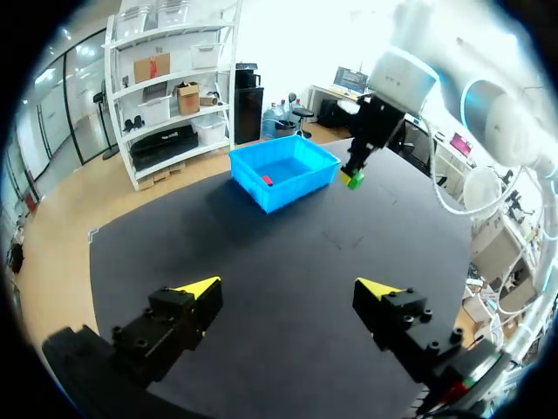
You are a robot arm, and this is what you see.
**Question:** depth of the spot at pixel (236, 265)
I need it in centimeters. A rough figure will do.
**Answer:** Somewhere near 29 cm.

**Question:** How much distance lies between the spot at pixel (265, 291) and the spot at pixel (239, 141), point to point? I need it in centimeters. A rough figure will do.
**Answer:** roughly 206 cm

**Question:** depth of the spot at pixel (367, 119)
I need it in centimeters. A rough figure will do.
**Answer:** About 23 cm.

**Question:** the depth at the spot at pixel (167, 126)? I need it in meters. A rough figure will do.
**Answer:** It's about 1.48 m away.

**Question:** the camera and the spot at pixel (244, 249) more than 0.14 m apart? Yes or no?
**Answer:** Yes.

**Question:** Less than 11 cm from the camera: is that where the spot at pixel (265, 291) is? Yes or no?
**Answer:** No.

